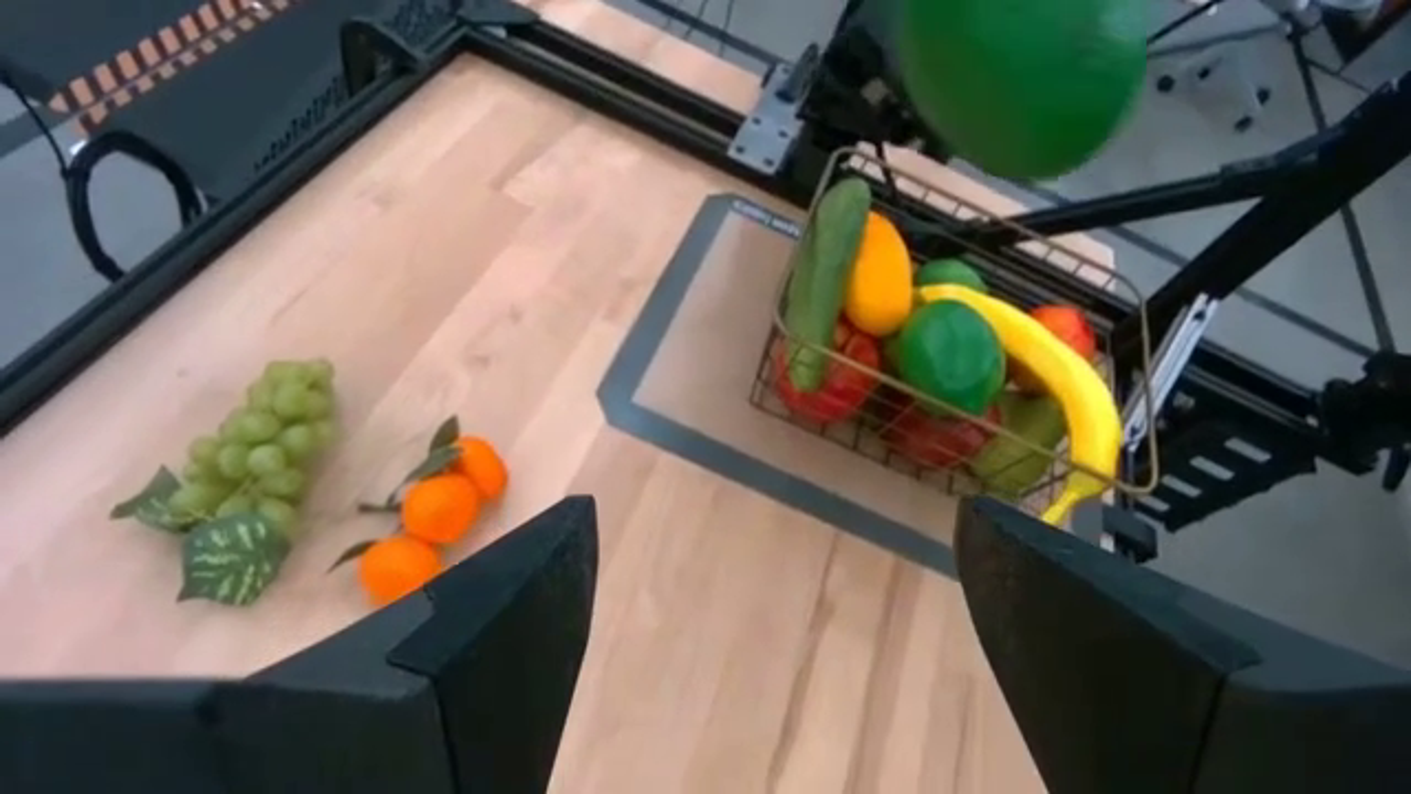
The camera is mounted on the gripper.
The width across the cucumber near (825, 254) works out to 38 mm.
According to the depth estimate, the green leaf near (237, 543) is 374 mm from the camera.
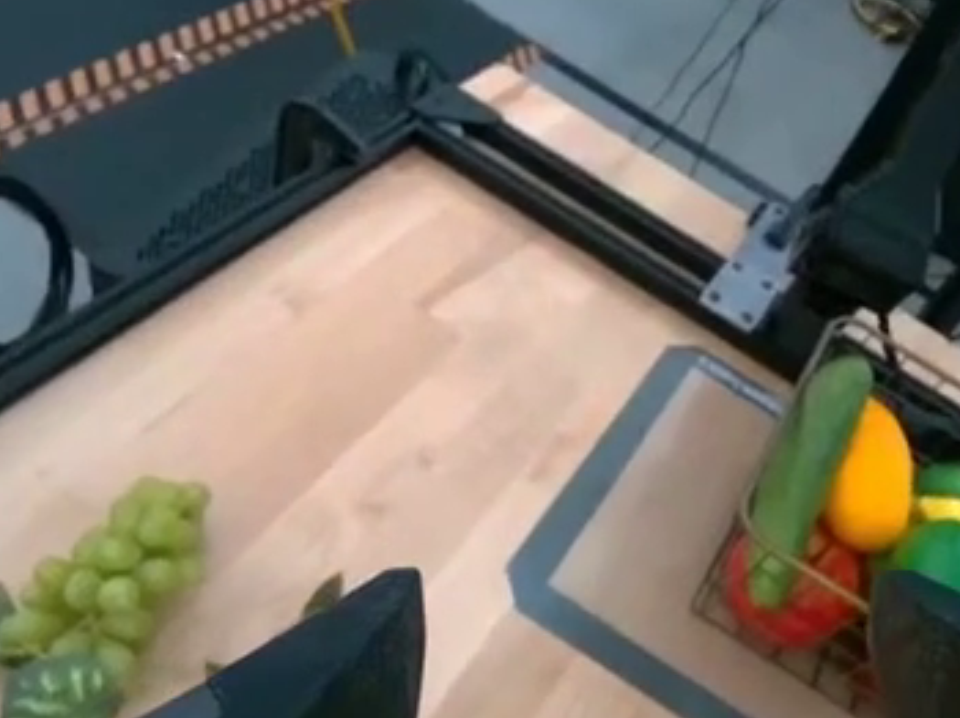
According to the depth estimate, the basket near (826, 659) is 571 mm from the camera.
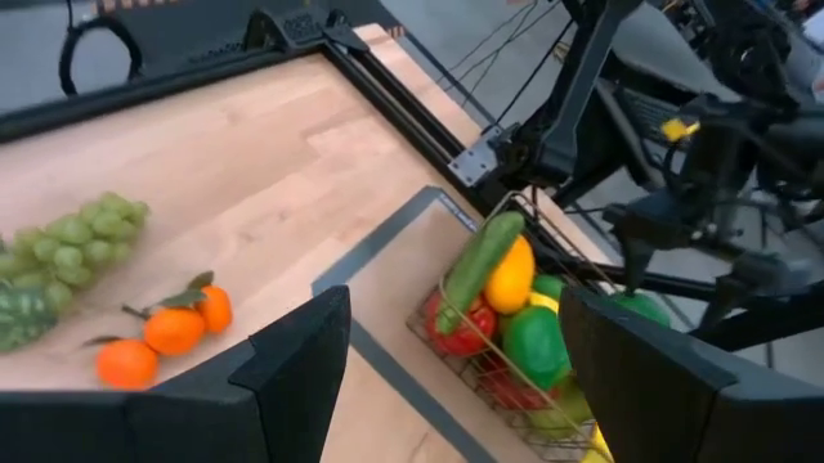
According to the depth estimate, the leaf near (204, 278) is 378 mm from the camera.
